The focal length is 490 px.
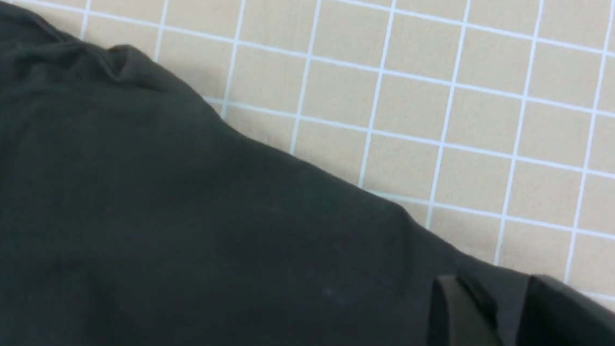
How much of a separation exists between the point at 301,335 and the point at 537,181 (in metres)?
0.187

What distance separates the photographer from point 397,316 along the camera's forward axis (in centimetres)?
30.0

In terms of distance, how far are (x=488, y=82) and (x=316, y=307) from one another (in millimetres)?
188

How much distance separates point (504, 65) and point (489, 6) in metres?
0.041

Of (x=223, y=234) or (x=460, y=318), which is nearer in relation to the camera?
(x=460, y=318)

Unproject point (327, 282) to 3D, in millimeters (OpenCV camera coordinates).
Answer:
(12, 68, 299)

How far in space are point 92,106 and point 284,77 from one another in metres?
0.123

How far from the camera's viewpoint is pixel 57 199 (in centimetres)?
30.2

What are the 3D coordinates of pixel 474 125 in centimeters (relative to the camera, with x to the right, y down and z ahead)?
(11.2, -3.2, 32.5)

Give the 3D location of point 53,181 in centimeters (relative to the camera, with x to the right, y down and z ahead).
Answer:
(-15.8, 0.5, 30.2)

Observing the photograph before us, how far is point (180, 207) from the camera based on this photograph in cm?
30.3

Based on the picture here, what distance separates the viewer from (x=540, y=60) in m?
0.328

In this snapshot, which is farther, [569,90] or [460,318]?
[569,90]

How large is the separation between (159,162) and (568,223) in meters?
0.273

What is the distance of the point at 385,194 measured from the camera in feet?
1.054

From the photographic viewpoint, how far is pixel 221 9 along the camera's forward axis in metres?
0.322

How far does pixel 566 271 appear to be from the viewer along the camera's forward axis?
0.321 m

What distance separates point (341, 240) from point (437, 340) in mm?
209

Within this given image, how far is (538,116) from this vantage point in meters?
0.326

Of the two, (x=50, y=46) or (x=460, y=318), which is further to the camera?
(x=50, y=46)

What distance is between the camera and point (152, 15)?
1.052ft
